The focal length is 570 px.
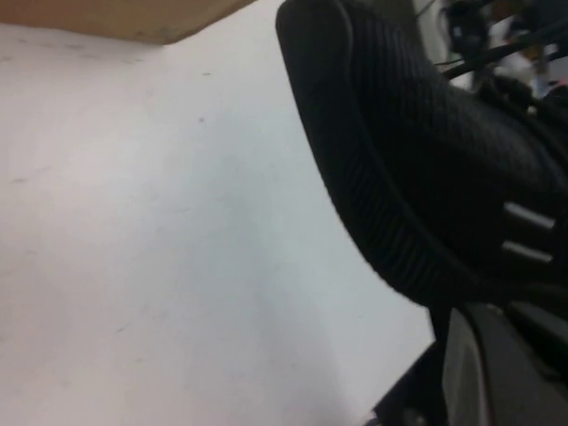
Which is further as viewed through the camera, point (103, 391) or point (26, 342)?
point (103, 391)

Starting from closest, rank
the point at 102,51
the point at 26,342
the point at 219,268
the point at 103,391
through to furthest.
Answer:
the point at 26,342
the point at 103,391
the point at 102,51
the point at 219,268

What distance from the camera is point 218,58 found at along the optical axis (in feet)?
1.662

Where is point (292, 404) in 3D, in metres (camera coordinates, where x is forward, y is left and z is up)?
(0.484, -0.008, -0.164)

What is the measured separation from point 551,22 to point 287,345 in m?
1.463

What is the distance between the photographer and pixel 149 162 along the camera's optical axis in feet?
1.333

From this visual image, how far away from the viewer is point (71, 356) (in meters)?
0.320

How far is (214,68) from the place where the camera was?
498 millimetres

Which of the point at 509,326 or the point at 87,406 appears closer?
the point at 509,326

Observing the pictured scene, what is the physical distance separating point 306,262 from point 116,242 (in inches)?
9.12

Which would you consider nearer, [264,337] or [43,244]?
[43,244]

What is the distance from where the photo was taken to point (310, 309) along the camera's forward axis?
21.34 inches

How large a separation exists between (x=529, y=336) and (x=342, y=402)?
0.486m

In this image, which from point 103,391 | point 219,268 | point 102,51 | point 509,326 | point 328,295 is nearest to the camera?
point 509,326

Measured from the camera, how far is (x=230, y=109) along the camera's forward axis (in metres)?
0.504

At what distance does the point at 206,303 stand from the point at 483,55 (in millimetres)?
683

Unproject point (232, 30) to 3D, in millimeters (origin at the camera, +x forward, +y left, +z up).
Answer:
(536, 47, 169)

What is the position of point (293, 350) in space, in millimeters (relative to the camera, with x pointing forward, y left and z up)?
(504, -9, -122)

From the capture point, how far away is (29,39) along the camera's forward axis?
34.7 centimetres

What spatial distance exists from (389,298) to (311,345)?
0.668ft

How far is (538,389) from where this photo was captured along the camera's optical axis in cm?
7.8

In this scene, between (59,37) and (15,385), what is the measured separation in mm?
213

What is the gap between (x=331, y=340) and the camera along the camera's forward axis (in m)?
0.562
